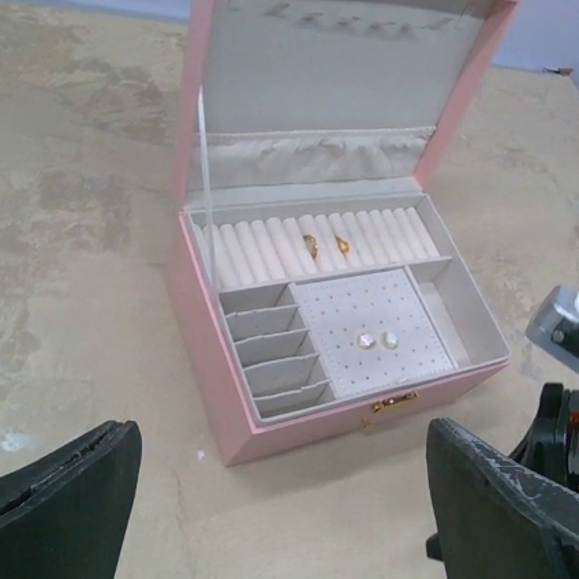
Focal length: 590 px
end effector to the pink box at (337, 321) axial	22 centimetres
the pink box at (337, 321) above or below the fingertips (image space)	Above
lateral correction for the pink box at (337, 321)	Right by 3 centimetres
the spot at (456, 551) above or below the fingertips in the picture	Below
